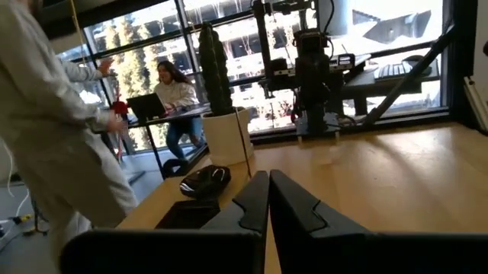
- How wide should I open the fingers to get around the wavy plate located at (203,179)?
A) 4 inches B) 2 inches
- A
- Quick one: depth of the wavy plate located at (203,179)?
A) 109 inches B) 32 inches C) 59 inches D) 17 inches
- D
